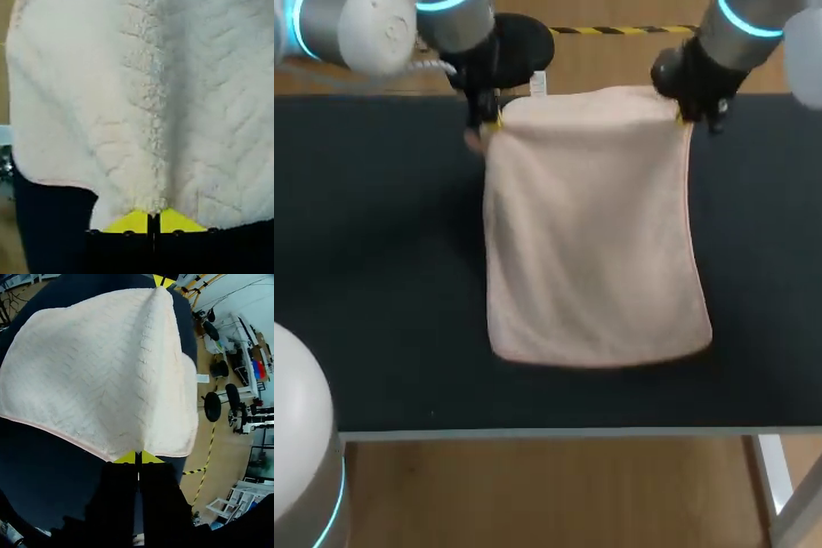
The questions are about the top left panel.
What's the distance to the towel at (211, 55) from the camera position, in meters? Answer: 0.185 m.
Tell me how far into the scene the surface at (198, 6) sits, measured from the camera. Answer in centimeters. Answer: 18.1 cm.
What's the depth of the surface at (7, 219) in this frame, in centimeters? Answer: 126.1 cm.
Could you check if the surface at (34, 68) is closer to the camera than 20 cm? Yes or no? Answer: No.
